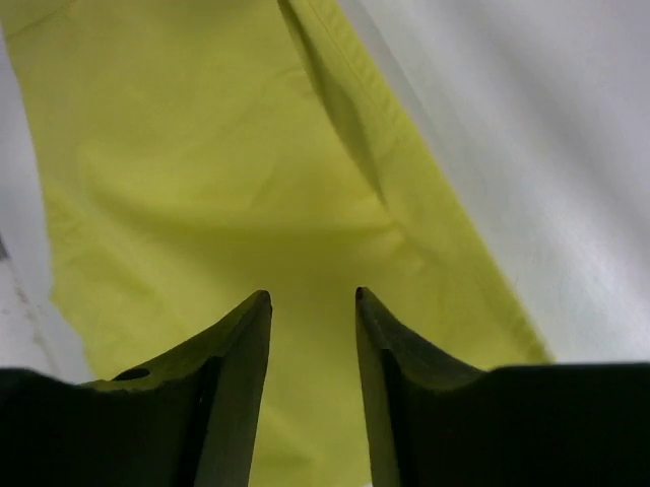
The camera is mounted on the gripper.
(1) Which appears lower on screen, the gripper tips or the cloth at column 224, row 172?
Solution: In the image, the gripper tips appear lower than the cloth at column 224, row 172.
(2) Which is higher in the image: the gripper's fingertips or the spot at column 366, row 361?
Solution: In the image, the gripper's fingertips appear higher than the spot at column 366, row 361.
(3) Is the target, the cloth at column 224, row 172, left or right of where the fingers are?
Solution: Left, that's it.
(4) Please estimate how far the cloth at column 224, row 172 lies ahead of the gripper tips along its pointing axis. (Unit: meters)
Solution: 0.135 m ahead.
